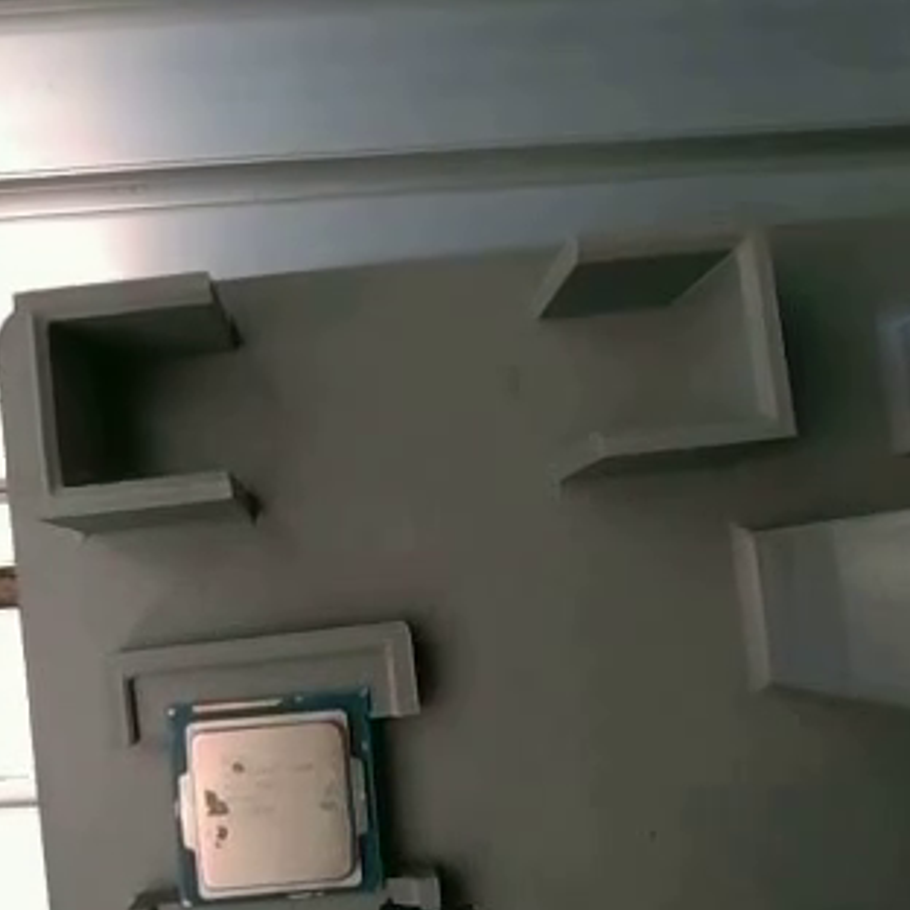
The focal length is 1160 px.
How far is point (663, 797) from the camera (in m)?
0.23
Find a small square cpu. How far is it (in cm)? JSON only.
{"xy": [275, 774], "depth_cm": 21.1}
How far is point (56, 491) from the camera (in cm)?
19.0
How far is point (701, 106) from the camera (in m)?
0.24
